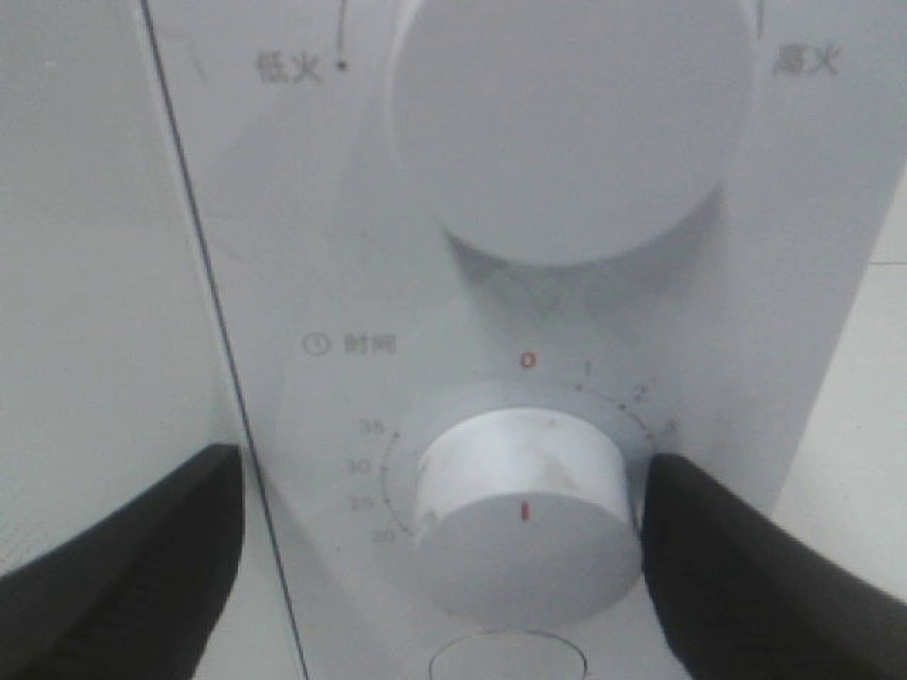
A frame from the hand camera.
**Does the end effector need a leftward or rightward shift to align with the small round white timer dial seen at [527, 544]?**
right

